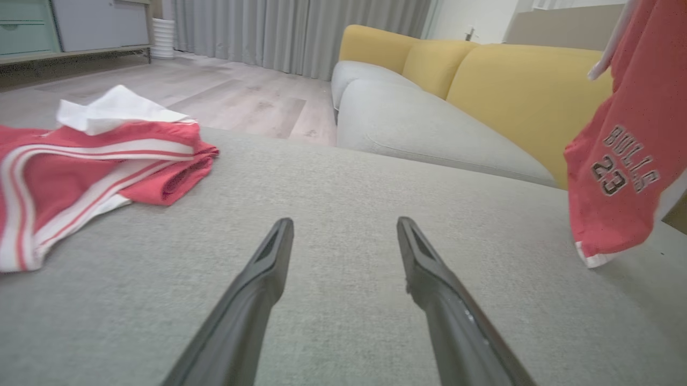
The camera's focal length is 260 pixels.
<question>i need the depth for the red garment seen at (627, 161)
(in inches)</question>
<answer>8.4 in</answer>
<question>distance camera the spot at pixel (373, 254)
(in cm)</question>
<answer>21.7 cm</answer>
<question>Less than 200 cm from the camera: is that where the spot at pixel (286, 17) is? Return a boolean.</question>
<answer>False</answer>
